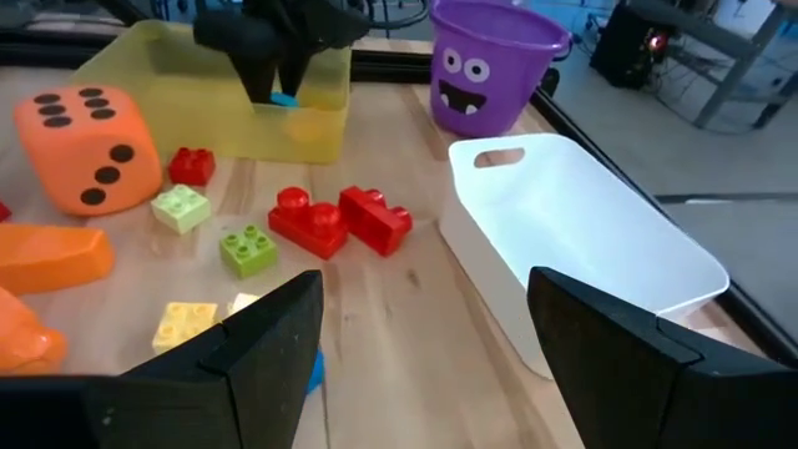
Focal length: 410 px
To spot the green block @ (247, 248) near the end of an edge-to-edge sweep of the photo, should the sweep begin at the right or left edge?
right
Nudge the green block @ (247, 248) a little rightward in the picture: are the orange block @ (54, 257) and the green block @ (247, 248) then closer together or further apart?
further apart
Moving sideways, through which edge could the orange block @ (54, 257) leave the frame only after the longer trip: left or right?
right
